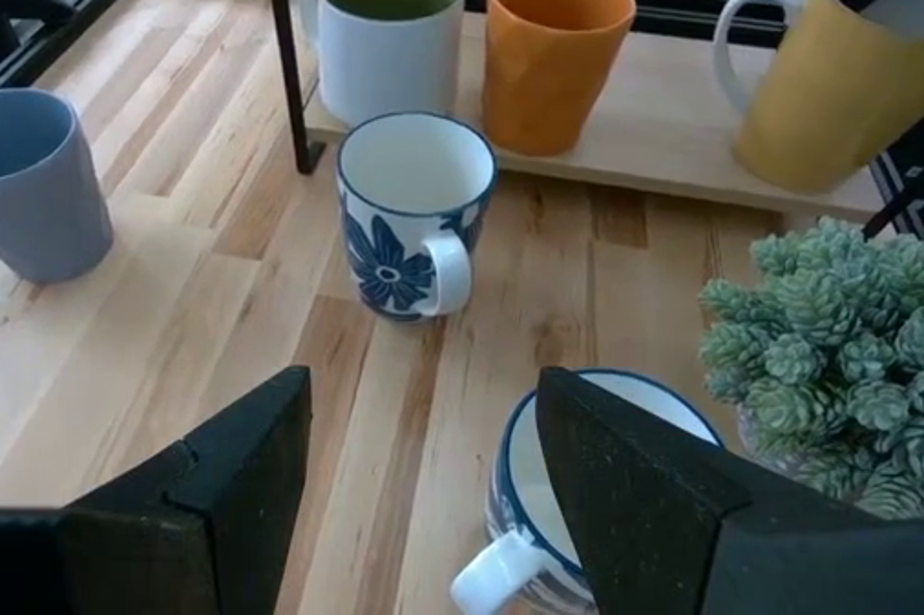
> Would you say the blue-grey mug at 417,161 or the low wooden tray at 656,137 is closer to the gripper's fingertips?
the blue-grey mug
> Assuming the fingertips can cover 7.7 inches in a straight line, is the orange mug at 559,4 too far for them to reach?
yes
